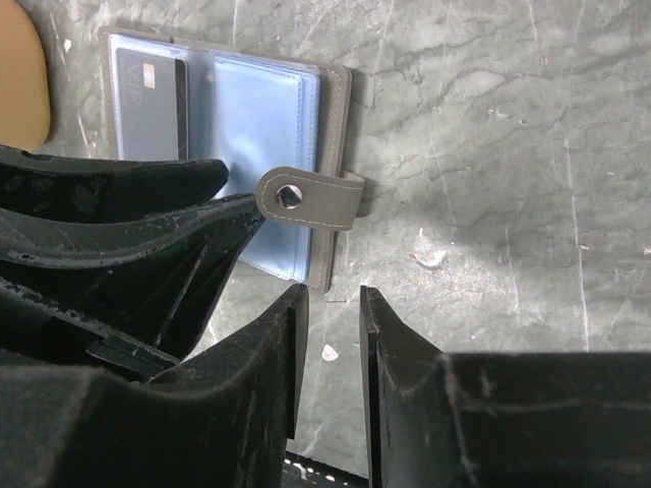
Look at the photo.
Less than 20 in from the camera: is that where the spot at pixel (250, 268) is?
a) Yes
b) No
a)
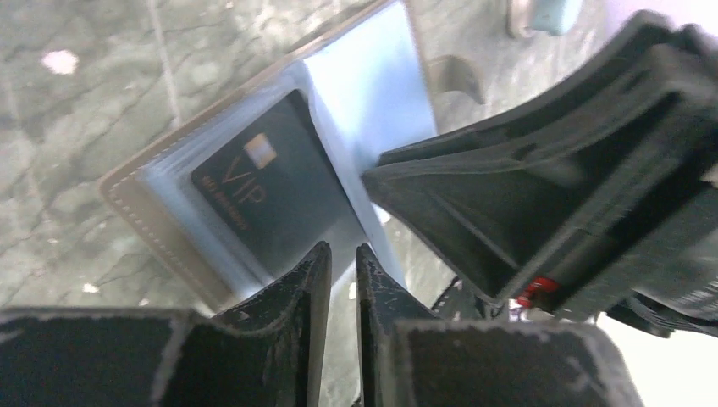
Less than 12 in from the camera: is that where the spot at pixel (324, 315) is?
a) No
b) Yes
b)
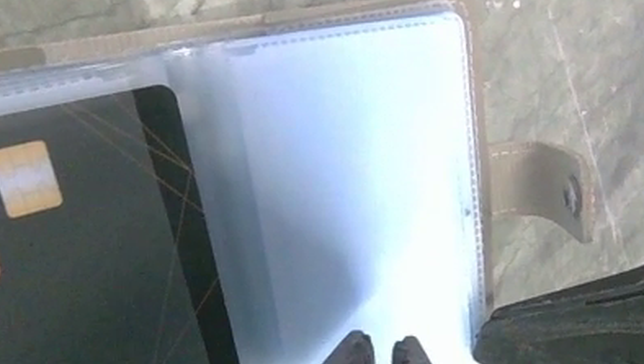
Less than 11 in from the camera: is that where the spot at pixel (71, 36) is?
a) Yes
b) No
a)
